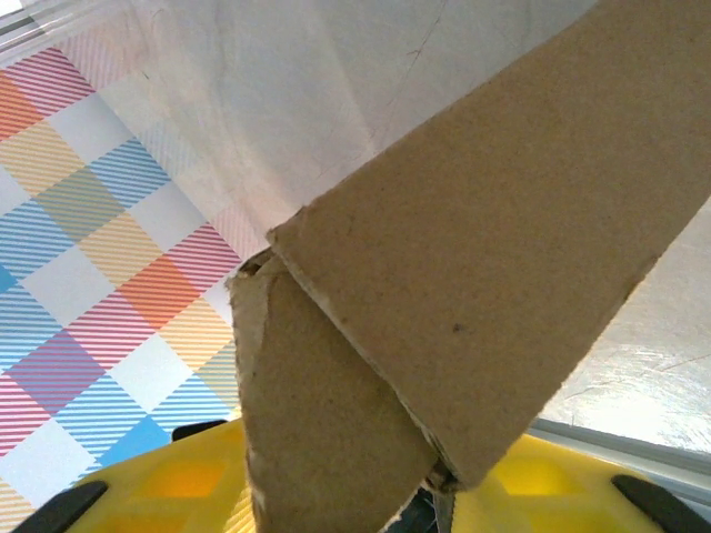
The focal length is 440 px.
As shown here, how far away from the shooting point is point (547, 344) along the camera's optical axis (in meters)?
0.068

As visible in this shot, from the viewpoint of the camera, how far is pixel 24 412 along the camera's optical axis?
1.955ft

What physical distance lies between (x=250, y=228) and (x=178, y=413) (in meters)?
0.338

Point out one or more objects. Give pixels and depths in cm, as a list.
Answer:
- paper box (500,267): 6.9 cm

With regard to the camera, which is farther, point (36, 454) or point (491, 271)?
point (36, 454)

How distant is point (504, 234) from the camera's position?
70 mm

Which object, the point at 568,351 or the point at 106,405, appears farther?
the point at 106,405

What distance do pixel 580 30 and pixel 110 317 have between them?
70.5 cm

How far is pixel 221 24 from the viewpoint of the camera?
28.4cm

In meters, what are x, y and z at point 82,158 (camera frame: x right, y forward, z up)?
(-0.410, 0.662, 0.168)

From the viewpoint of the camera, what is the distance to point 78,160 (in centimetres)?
65.9

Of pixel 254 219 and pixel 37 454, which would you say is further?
pixel 37 454

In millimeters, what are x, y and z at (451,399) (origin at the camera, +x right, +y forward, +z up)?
(15, 63, -19)

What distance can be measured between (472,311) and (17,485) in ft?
2.471

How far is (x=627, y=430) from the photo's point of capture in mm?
264

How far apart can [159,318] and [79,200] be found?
21.3cm

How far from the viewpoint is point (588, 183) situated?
76 millimetres

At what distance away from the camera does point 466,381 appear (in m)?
0.064
